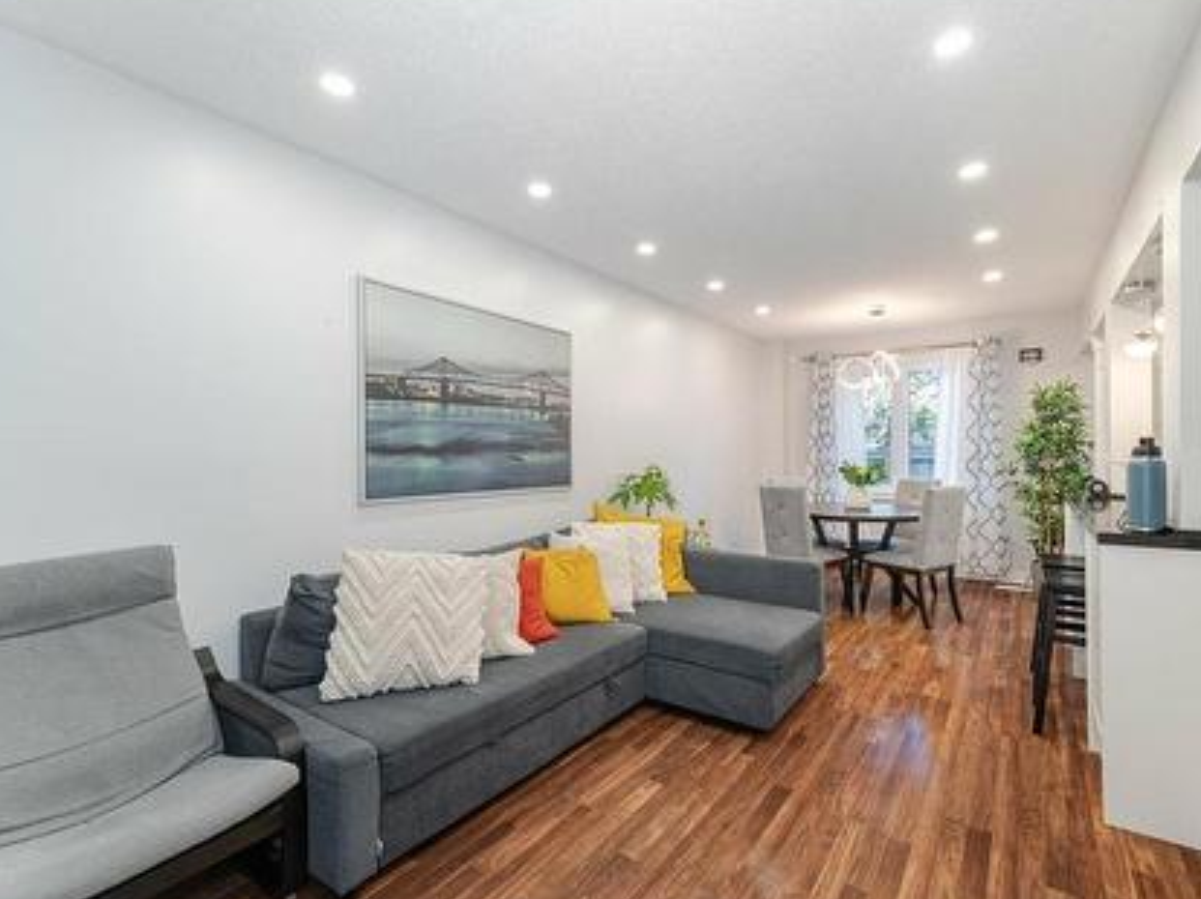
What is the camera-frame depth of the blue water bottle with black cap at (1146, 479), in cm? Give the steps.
Edge pixels: (1146, 437), (1146, 532)
True size across the view ~ 31.1 cm
Size in the image = 532 - 437 = 95 px
Focal length ~ 570 px
Distance from the camera = focal length * true size / size in the image = 570 * 31.1 / 95 = 186.6 cm
